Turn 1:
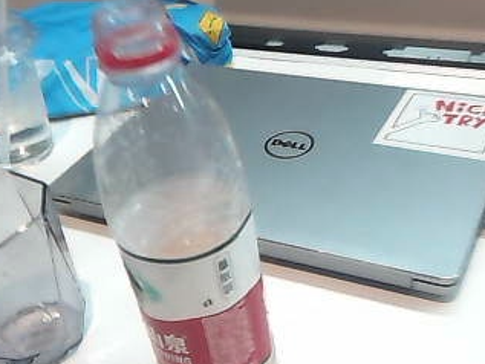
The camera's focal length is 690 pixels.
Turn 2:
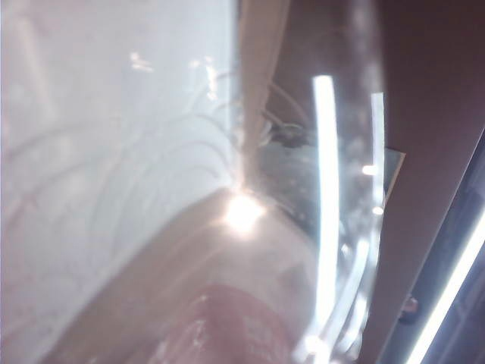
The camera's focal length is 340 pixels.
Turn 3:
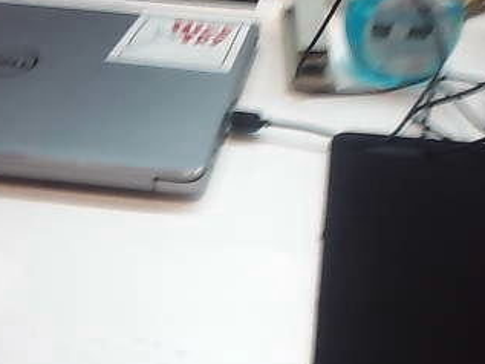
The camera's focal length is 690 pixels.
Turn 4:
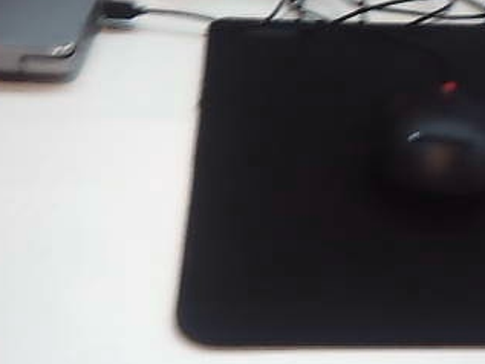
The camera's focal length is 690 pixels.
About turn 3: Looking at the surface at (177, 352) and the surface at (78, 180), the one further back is the surface at (78, 180).
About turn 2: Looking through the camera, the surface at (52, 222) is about 34.6 centimeters away.
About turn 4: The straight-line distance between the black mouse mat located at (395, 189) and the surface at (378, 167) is 1.4 centimeters.
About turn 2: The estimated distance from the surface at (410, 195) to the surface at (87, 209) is 44.6 centimeters.
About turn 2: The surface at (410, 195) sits 52.4 centimeters from the camera.
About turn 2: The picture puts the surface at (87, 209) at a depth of 37.4 centimeters.
